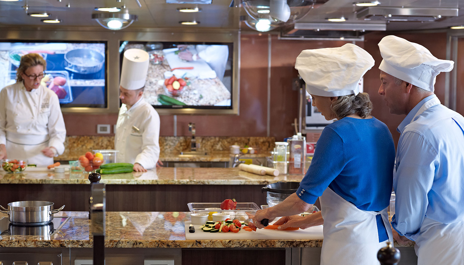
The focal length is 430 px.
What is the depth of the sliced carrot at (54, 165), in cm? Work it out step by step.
Endpoints: (47, 167), (60, 163)
Real size ≈ 11.7 cm
Size in the image = √((60 − 47)² + (167 − 163)²) = 14 px
Distance from the camera = focal length × real size ÷ size in the image = 430 × 11.7 ÷ 14 = 359.4 cm
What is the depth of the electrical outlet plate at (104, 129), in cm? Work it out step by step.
Endpoints: (96, 129), (110, 129)
Real size ≈ 17.6 cm
Size in the image = 110 − 96 = 14 px
Distance from the camera = focal length × real size ÷ size in the image = 430 × 17.6 ÷ 14 = 540.6 cm
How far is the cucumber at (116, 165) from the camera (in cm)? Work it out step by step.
Endpoints: (99, 166), (133, 164)
Real size ≈ 26.8 cm
Size in the image = √((133 − 99)² + (166 − 164)²) = 34 px
Distance from the camera = focal length × real size ÷ size in the image = 430 × 26.8 ÷ 34 = 338.9 cm
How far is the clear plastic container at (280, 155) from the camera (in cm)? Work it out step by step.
Endpoints: (280, 141), (280, 173)
Real size ≈ 26.3 cm
Size in the image = 173 − 141 = 32 px
Distance from the camera = focal length × real size ÷ size in the image = 430 × 26.3 ÷ 32 = 353.4 cm
